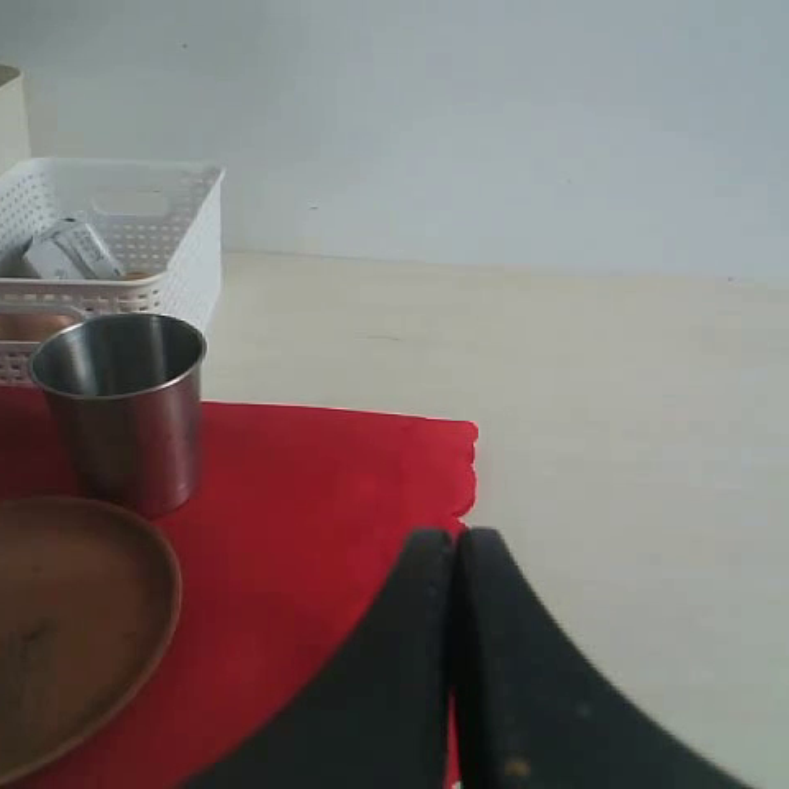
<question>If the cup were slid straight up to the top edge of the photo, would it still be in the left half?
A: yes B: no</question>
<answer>A</answer>
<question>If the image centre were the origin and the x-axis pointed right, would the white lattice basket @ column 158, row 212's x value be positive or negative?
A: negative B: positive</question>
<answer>A</answer>
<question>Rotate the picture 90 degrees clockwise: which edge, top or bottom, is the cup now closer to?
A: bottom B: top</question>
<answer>B</answer>
